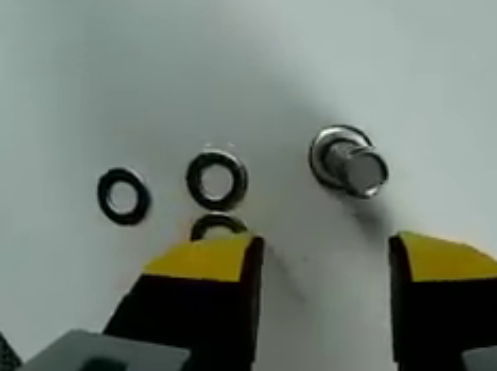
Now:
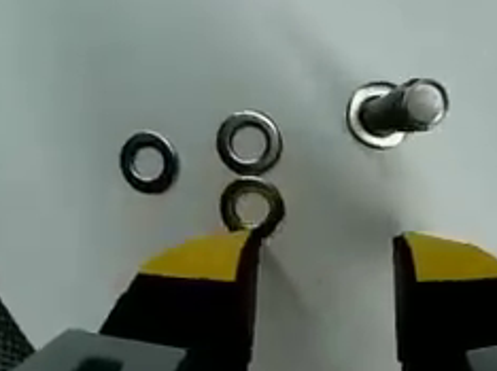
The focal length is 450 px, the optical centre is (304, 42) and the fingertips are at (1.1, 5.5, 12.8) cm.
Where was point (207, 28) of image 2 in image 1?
[177, 65]
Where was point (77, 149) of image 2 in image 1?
[56, 181]
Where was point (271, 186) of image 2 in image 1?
[239, 221]
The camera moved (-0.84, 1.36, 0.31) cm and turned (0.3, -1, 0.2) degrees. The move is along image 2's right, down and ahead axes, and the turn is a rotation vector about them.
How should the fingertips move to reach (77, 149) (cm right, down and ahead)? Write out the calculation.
In image 1: (56, 181)
Lens distortion: too large to triangulate
Estimated depth ≈ 13.3 cm
Right of the camera ≈ -7.6 cm
Down from the camera ≈ 3.6 cm
From the fingertips = (right, down, depth) - fingertips = (-7.6, 3.6, 13.3) - (1.1, 5.5, 12.8) = (-8.7, -1.9, 0.5) cm
If I closed now, would that point be between the fingertips? no
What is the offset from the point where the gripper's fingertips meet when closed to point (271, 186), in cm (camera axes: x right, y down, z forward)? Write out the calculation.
In image 1: (239, 221)
Lens distortion: too large to triangulate
Estimated depth ≈ 13.0 cm
Right of the camera = (x - centre x) · depth / focal length = (271 - 304) · 13.0 / 450 = -1.0 cm
Down from the camera = (y - centre y) · depth / focal length = (186 - 42) · 13.0 / 450 = 4.2 cm
From the fingertips = (right, down, depth) - fingertips = (-1.0, 4.2, 13.0) - (1.1, 5.5, 12.8) = (-2.1, -1.3, 0.2) cm
If I closed now, would that point be between the fingertips? maybe
